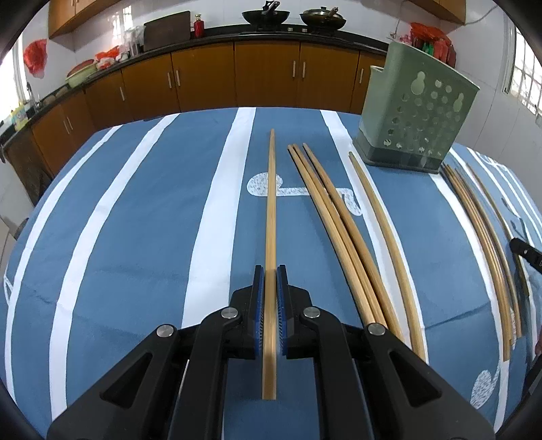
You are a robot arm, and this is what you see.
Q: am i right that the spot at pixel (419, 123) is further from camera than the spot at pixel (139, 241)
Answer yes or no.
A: yes
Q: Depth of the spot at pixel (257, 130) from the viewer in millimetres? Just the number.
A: 251
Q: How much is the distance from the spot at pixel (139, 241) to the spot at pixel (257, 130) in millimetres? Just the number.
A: 192
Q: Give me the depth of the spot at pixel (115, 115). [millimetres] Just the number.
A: 1048
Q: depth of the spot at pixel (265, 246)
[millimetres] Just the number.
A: 144
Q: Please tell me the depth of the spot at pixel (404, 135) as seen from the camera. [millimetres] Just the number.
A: 180
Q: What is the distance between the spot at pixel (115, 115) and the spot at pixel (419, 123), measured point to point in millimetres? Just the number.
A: 1674
